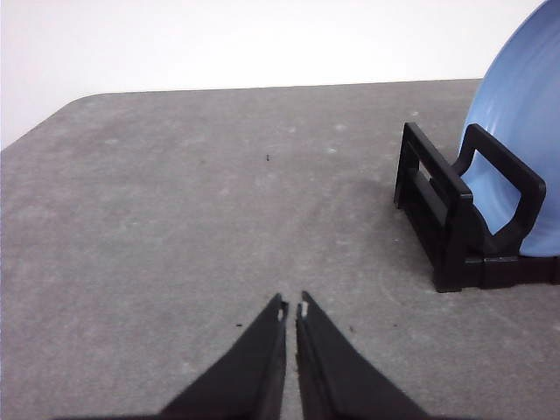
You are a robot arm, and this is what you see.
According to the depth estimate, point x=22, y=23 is 64.8 cm from the camera.
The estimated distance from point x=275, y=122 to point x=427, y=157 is 31.0 cm.
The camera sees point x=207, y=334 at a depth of 25.6 cm.
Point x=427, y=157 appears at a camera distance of 29.5 cm.
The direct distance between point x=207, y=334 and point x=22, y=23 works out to 67.2 cm.
